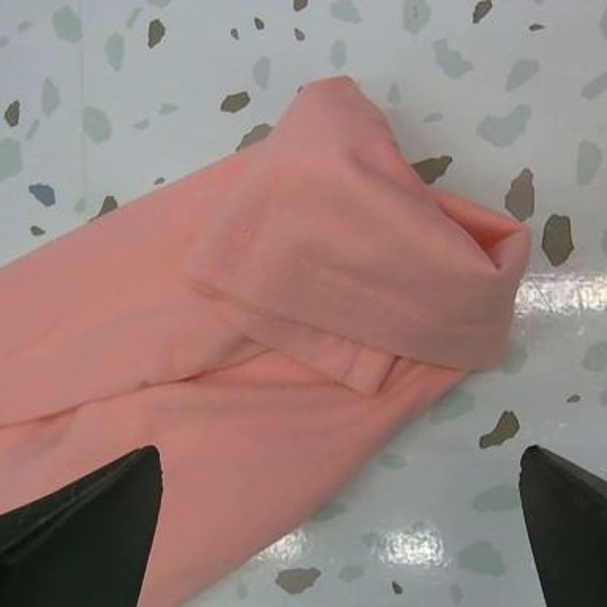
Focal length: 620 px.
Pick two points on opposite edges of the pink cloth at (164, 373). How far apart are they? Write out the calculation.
Real size ~ 17.0 cm
Edges: (84, 228), (262, 549)
Size in the image = sqrt((262 - 84)**2 + (549 - 228)**2) = 367 px
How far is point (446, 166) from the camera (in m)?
0.258
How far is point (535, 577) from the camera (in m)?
0.259
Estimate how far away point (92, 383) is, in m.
0.294
